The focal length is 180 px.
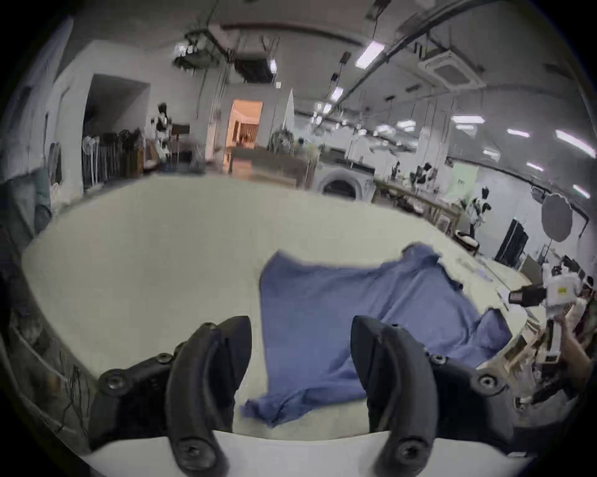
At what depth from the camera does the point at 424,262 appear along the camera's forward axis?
499 mm

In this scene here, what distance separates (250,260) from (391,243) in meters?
0.555

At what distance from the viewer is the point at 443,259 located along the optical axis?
2.077 feet

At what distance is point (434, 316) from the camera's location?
31.8cm

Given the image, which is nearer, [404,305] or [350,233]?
[404,305]

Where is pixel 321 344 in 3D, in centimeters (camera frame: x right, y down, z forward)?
(3.4, 16.0, 23.7)

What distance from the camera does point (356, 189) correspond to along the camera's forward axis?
1.677m

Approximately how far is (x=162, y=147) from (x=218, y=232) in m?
3.818

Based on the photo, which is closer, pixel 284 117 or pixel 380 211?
pixel 380 211

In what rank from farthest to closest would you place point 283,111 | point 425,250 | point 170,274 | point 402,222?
point 283,111 → point 402,222 → point 425,250 → point 170,274

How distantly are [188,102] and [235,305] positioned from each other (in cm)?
675.6

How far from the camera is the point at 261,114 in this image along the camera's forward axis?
5.269m

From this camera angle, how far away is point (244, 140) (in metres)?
5.785

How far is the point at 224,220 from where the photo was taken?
50.7 centimetres

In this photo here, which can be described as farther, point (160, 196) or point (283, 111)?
point (283, 111)

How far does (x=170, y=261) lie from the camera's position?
0.307 m

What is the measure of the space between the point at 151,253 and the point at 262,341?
12.04 inches

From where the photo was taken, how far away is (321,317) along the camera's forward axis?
28.3 cm

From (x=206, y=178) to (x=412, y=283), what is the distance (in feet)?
3.622

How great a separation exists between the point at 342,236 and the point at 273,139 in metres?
1.544

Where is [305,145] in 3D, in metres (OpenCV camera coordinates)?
(0.249, -3.371, 5.777)

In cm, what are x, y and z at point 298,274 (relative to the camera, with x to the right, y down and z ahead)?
(-0.1, 7.4, 36.5)

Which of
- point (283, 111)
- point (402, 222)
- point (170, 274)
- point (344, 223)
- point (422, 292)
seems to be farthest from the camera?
point (283, 111)
